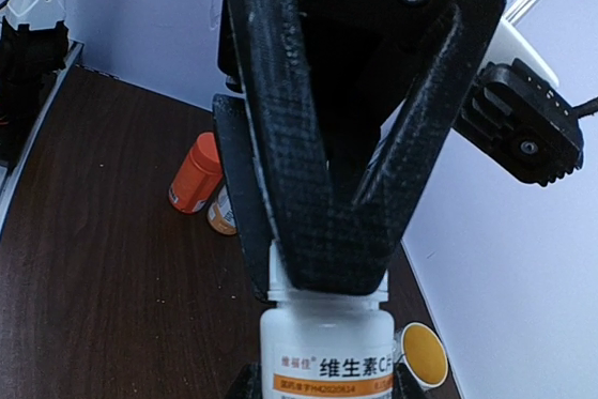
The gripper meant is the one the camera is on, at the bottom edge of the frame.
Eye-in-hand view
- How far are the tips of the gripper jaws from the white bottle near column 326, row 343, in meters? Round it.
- 0.03 meters.
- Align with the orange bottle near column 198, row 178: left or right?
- Left.
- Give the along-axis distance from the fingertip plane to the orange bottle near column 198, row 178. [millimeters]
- 329 millimeters.
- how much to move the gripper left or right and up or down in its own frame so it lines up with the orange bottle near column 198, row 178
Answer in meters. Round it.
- 0.15 meters to the left, 0.07 meters down.
